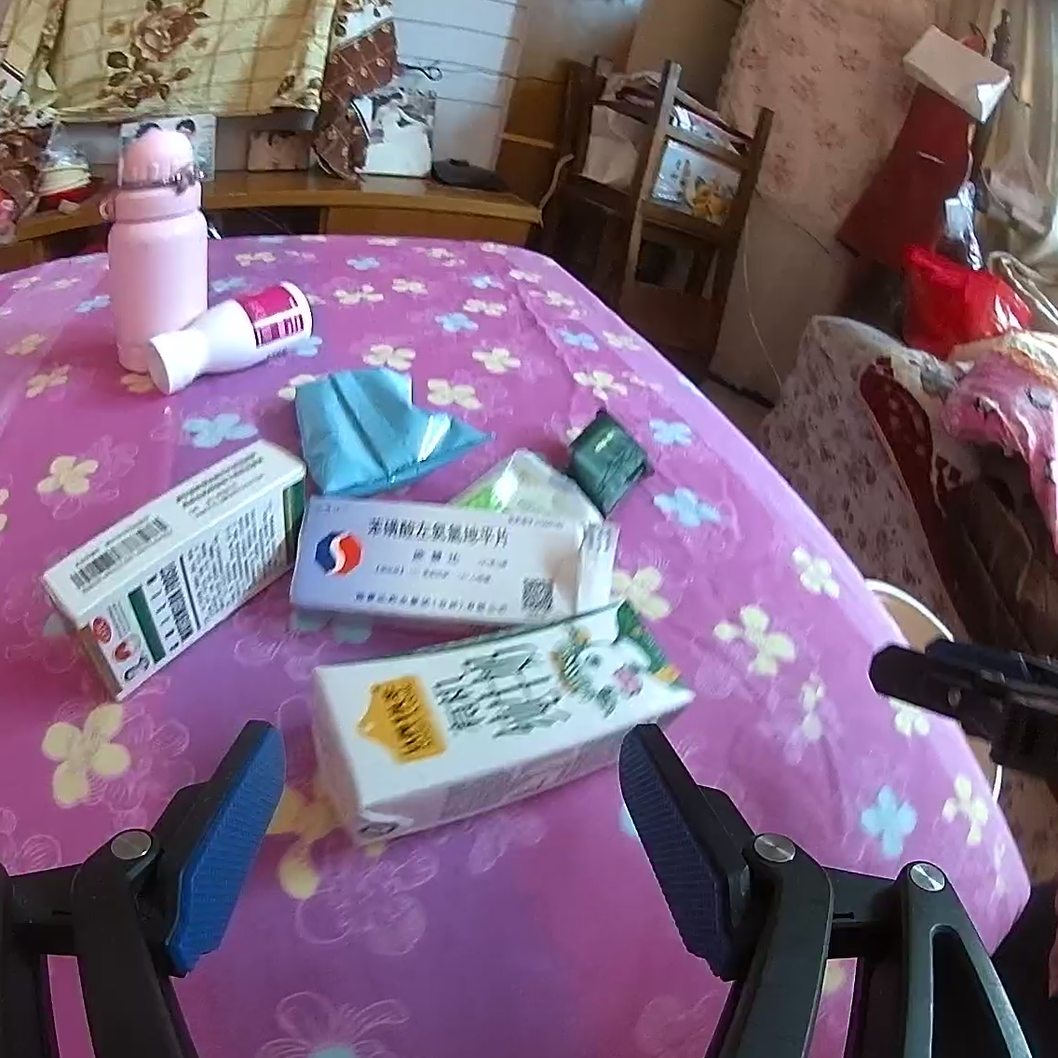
Question: Counting pixel rows from the top of the image, which of the barcode at (119, 552) or the upright pink flask at (157, 255) has the lower row index?
Answer: The upright pink flask

Question: If x-coordinates increased from the right edge toward the left edge, would the dark green foil packet at (606, 457) have a higher x-coordinate than the upright pink flask at (157, 255)?
Answer: No

Question: If you packed items into a bag while scanning the picture left to right, would the upright pink flask at (157, 255) go in after the crumpled green-and-white wrapper at (525, 493)?
Answer: No

Question: Would a student be correct in claiming the camera is closer to the upright pink flask at (157, 255) than to the barcode at (119, 552)?
Answer: No

Question: To push the barcode at (119, 552) toward the dark green foil packet at (606, 457), should I put my hand on the left or right side of the barcode at (119, 552), as seen from the camera?
Answer: Left

